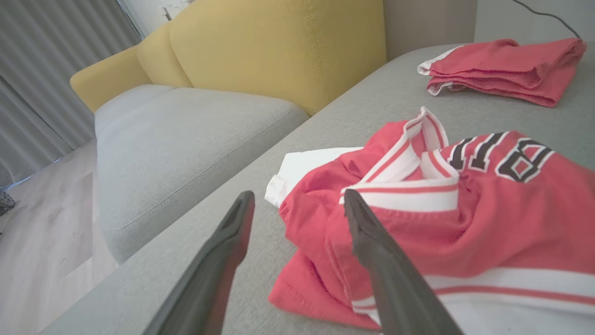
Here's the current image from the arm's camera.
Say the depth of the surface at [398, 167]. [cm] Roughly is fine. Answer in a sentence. In camera coordinates, the surface at [398, 167] has a depth of 15 centimetres.
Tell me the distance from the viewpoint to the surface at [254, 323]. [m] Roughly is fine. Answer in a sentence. The distance from the camera to the surface at [254, 323] is 0.17 metres.
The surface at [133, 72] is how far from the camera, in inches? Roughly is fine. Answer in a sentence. Along the camera's viewing axis, the surface at [133, 72] is 86 inches out.
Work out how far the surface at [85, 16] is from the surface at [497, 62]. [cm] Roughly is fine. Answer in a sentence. Measured in 3D, the distance from the surface at [85, 16] to the surface at [497, 62] is 388 centimetres.
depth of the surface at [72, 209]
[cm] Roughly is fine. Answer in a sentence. Looking through the camera, the surface at [72, 209] is about 142 centimetres away.
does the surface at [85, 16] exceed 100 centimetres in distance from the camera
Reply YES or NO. YES
